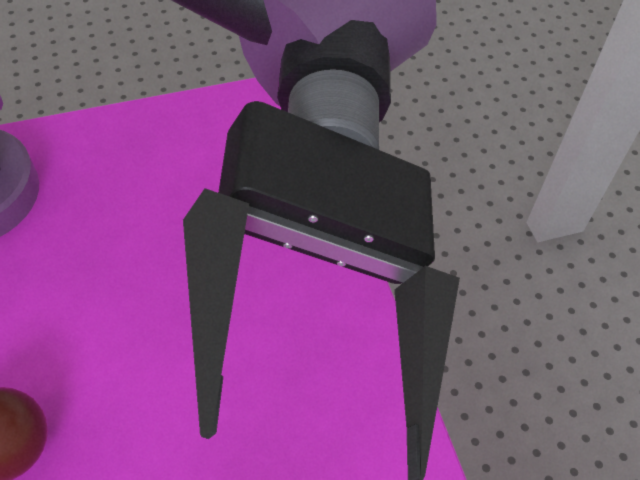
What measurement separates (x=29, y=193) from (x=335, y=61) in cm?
36.3

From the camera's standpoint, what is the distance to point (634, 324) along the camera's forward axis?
55.72 inches

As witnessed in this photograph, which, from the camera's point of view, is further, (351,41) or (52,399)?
(52,399)

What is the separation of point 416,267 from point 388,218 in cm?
3.4

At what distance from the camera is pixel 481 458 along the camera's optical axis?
126.0cm

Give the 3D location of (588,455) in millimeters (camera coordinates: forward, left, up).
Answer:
(1268, -466, -374)

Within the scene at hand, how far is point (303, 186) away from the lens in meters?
0.380

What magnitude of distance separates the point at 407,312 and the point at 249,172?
0.118m

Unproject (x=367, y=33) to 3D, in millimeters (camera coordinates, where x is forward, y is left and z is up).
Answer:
(448, -29, 127)

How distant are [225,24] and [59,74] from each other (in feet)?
4.720

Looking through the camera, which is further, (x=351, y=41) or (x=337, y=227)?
(x=351, y=41)

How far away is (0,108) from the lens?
601 mm

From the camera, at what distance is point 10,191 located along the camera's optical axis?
643 millimetres

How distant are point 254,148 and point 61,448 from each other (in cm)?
31.3

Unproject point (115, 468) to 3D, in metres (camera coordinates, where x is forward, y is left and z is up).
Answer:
(0.543, 0.152, -0.170)

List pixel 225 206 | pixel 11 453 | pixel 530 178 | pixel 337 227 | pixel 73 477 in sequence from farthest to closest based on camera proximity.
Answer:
pixel 530 178
pixel 73 477
pixel 11 453
pixel 337 227
pixel 225 206

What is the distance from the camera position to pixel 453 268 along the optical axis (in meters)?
1.479

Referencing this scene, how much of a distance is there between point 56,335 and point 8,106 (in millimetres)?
1275

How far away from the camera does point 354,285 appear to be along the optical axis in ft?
2.089

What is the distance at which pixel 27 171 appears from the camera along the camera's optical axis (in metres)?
0.659

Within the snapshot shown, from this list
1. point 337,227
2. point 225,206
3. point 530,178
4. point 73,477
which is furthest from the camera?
point 530,178

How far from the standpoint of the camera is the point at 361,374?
1.935 ft
